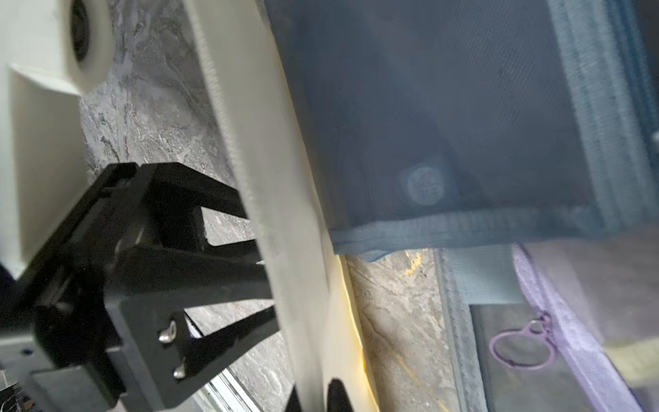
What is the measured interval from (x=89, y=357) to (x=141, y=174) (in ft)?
0.257

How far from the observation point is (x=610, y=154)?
0.094 meters

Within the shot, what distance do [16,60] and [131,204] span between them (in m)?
0.057

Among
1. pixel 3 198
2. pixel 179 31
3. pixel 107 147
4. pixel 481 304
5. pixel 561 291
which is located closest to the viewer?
pixel 3 198

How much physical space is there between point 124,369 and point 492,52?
16.5cm

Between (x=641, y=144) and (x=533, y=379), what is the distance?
0.097 metres

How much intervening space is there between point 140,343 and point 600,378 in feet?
0.557

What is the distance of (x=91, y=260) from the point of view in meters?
0.108

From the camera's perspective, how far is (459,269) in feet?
0.475

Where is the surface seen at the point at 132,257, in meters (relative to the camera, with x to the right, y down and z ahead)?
(-0.071, 0.017, 0.110)

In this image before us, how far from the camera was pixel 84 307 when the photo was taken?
0.360 feet

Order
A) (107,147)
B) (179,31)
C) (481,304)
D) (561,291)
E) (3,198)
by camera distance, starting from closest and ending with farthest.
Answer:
(3,198), (561,291), (481,304), (179,31), (107,147)

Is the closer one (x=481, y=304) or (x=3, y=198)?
(x=3, y=198)

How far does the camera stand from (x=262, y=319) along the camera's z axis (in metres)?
0.148

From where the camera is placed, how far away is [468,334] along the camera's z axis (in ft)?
0.492

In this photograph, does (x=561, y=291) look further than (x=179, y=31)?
No

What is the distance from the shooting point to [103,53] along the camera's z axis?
0.359 ft

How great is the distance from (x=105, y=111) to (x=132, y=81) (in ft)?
0.230

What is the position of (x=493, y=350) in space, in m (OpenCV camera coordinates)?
(0.075, 0.062, 0.143)

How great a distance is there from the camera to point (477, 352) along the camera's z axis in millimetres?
149

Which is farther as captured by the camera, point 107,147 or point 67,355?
point 107,147

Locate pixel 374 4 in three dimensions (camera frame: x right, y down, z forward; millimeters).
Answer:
(18, -75, 131)

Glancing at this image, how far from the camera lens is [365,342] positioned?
18.7cm
